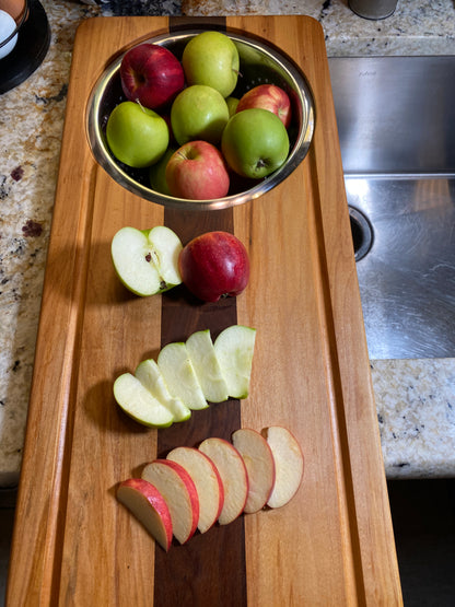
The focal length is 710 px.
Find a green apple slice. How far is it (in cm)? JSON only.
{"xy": [207, 366], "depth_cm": 67.8}
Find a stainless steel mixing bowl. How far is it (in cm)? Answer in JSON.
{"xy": [251, 76], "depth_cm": 91.0}
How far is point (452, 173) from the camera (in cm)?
109.2
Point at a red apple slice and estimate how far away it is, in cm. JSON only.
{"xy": [229, 476], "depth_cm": 63.7}
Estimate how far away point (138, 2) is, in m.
0.935
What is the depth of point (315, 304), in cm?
72.0
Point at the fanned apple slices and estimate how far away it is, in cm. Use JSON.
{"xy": [216, 482], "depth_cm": 62.9}
